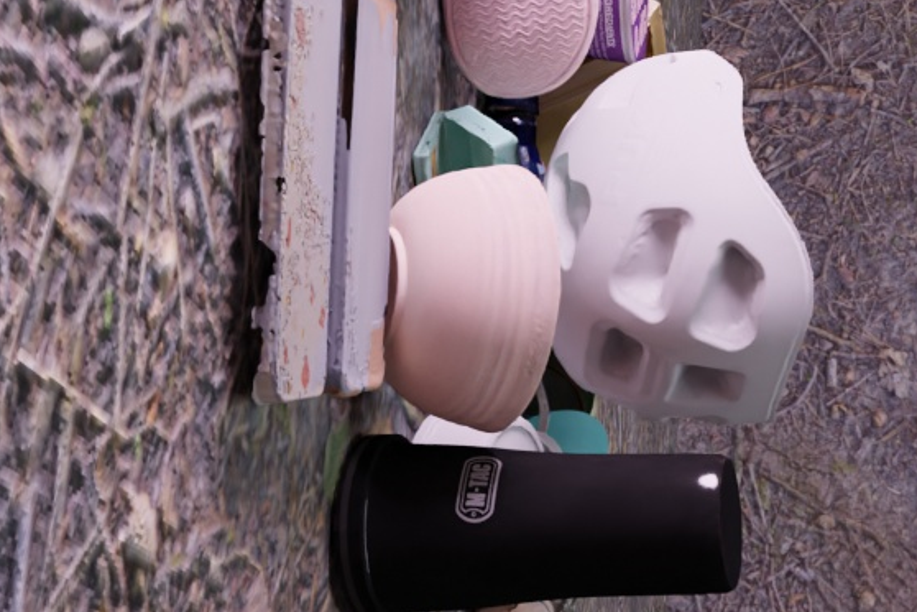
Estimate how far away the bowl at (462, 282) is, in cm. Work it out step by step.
Opposite edges: (488, 165), (478, 430)
Actual span: about 14.7 cm
Span in pixels = sqrt((488 - 478)^2 + (430 - 165)^2) = 265 px
Focal length: about 1510 px
Depth = focal length * actual span / span in pixels = 1510 * 14.7 / 265 = 83.8 cm
